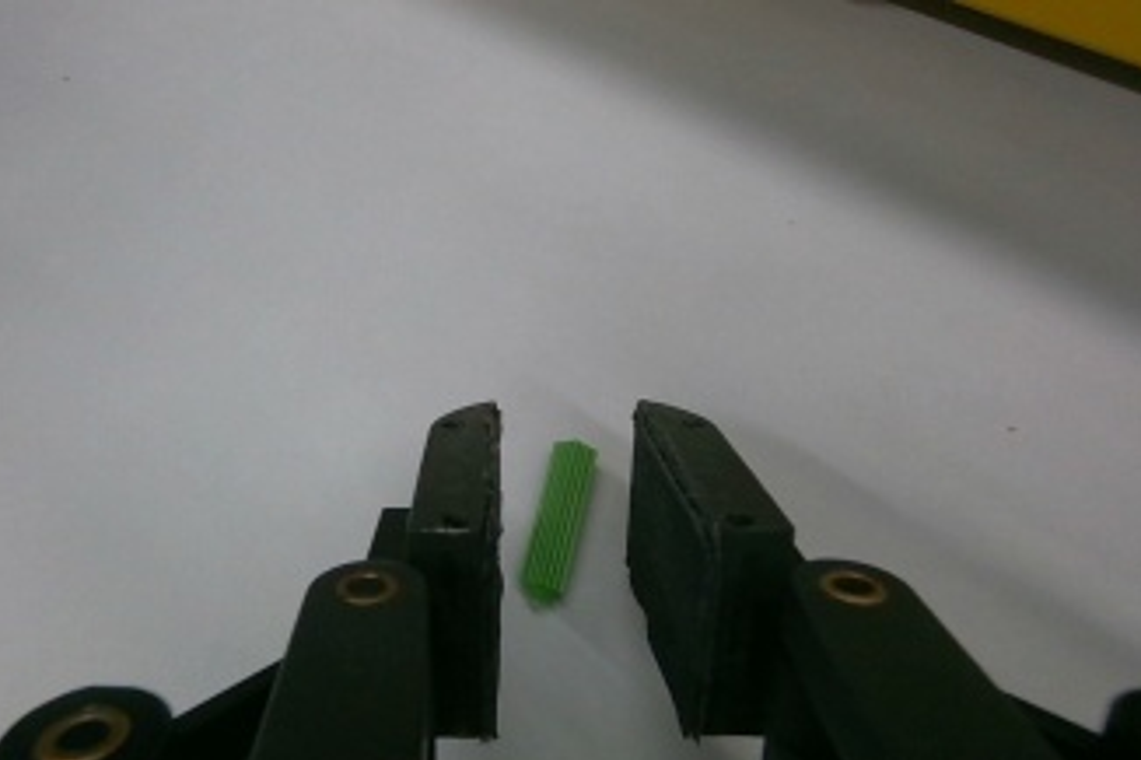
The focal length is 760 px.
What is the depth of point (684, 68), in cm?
16.3
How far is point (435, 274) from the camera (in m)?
0.144
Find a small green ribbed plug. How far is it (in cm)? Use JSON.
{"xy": [561, 523], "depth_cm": 11.6}
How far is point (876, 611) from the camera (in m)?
0.064
